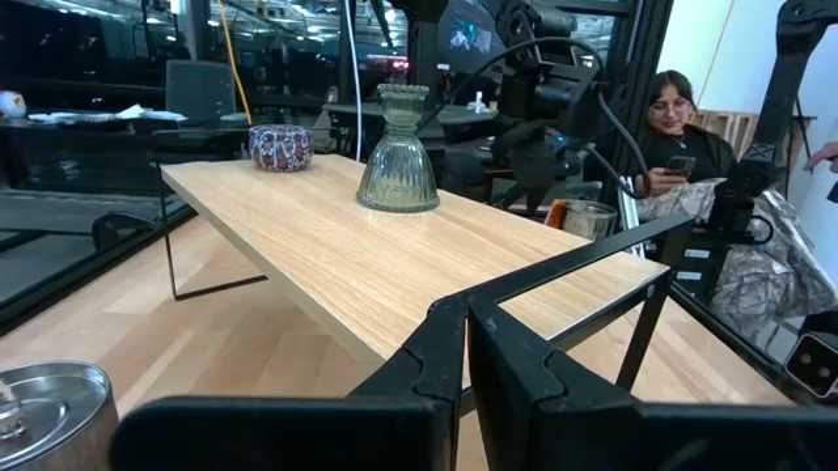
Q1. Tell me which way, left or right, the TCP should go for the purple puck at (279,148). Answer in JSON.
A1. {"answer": "left"}

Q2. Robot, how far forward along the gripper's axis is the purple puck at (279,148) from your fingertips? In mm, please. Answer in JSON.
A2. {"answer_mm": 316}

